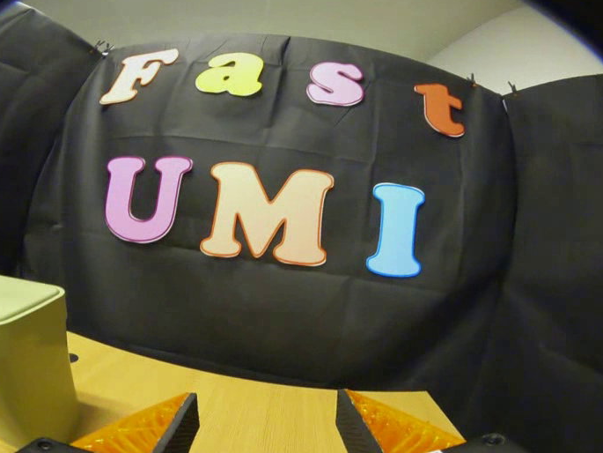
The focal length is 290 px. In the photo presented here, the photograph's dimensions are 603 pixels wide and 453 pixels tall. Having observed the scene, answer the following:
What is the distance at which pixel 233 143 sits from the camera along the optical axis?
84.9 cm

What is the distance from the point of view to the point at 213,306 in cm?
77.2

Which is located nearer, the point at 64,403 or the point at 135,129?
the point at 64,403

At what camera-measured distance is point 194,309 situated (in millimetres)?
768

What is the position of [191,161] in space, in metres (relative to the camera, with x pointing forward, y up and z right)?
(0.835, 0.241, -0.325)

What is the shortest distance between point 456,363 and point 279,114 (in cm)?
108.4

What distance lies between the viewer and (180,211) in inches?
31.85

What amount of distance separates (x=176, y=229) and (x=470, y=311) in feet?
3.20

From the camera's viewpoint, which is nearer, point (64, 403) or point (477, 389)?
point (64, 403)

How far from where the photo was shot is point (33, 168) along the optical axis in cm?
74.3

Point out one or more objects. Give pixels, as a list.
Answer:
- pale green garbage bin (6,360)

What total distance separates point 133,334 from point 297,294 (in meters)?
0.55

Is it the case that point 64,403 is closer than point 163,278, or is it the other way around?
point 64,403

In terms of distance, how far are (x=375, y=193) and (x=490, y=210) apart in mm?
429

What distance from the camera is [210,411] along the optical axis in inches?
18.16

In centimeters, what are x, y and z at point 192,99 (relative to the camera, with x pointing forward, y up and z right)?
(87.6, 52.7, -34.7)

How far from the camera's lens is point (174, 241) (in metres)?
0.79

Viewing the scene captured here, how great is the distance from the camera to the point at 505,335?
2.478 ft
